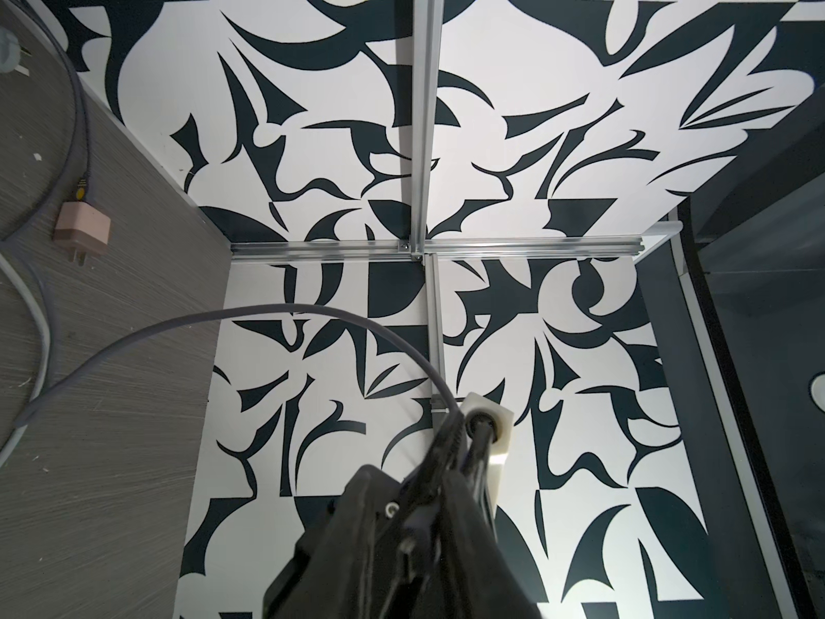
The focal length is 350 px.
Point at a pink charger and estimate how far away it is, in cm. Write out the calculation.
Pixel: (82, 227)
Opposite edges: (73, 260), (90, 206)
Apparent size = √((90 - 73)² + (260 - 206)²) = 57 px
True size ≈ 6.0 cm
Distance from the camera = focal length × true size / apparent size = 350 × 6.0 / 57 = 36.8 cm
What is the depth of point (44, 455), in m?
0.353
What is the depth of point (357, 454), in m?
0.687
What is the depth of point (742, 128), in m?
0.532
